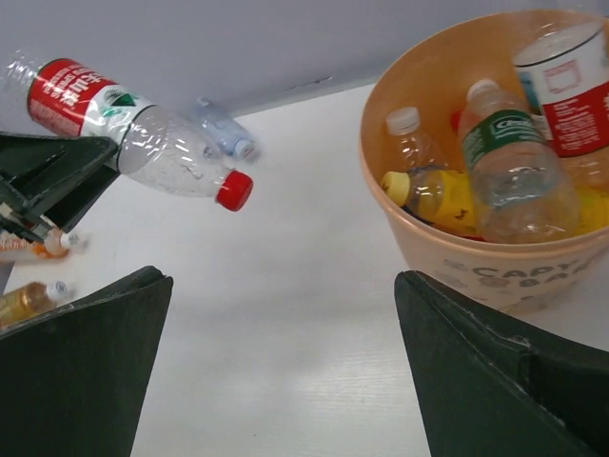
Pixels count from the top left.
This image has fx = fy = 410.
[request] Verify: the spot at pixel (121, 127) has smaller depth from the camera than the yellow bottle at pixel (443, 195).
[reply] Yep.
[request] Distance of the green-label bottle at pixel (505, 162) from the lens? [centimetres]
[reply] Maybe 29.4 cm.
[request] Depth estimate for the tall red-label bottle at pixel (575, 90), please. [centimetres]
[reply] That's 32.9 cm.
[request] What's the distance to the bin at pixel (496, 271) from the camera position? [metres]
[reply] Depth: 0.323 m.
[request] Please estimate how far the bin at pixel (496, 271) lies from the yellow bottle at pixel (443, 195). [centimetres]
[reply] 7.9 cm or so.
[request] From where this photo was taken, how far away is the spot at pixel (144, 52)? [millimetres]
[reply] I'd say 707 mm.
